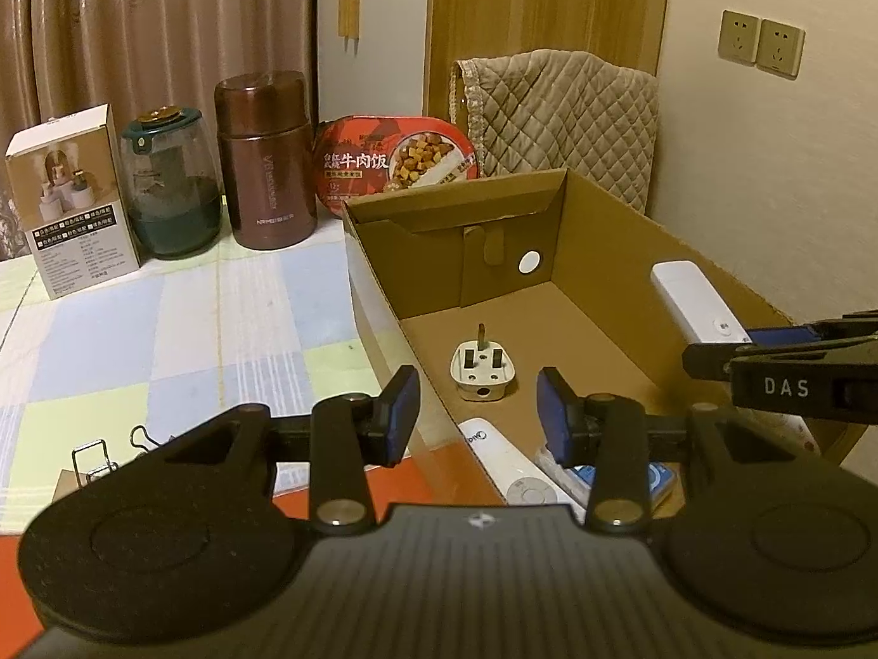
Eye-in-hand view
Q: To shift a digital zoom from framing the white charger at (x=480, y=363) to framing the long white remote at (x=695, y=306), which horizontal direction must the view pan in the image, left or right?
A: right
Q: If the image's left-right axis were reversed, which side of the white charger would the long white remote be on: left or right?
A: left
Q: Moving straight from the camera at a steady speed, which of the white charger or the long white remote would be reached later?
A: the white charger
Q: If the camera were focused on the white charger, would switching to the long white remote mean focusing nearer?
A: yes
